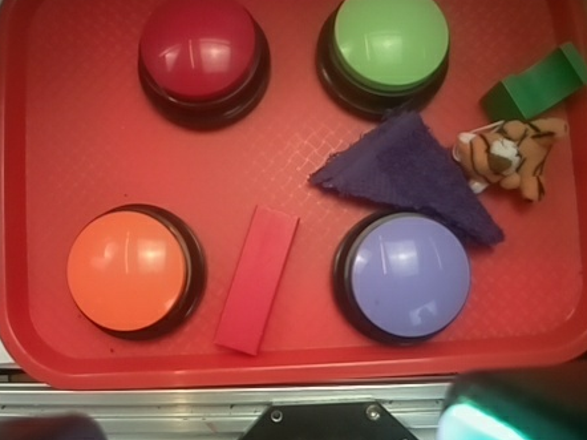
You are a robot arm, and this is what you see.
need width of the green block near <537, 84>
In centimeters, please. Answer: 3.0 cm.
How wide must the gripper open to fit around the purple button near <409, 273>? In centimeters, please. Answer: 8.1 cm.
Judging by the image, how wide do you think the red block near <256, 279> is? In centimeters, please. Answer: 2.8 cm.
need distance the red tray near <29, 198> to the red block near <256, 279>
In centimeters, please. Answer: 16.5 cm.
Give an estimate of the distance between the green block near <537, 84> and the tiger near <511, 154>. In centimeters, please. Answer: 5.8 cm.
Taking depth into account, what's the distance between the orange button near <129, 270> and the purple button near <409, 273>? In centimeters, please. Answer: 16.5 cm.
